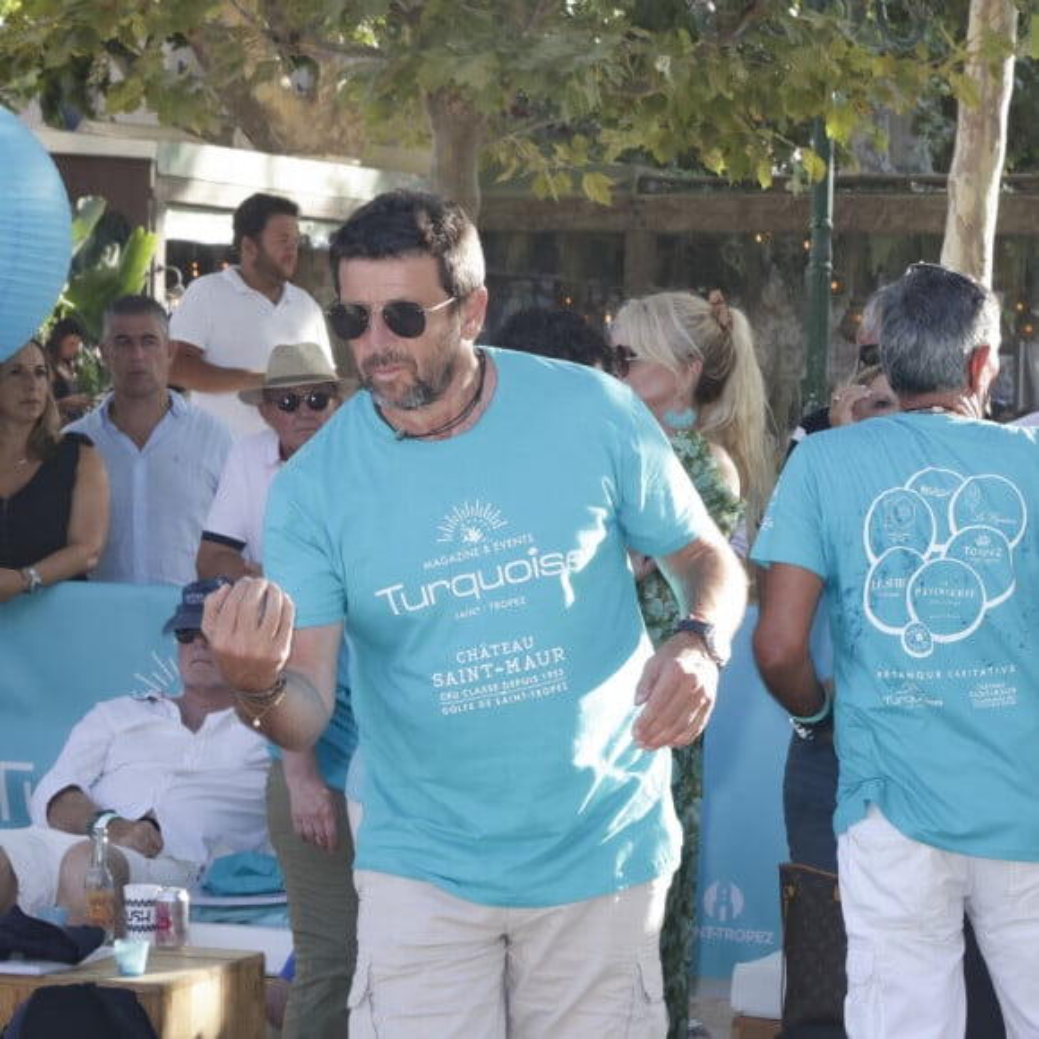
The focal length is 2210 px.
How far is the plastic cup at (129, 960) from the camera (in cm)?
525.8
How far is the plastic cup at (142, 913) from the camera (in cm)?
571.9
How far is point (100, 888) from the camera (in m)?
5.918
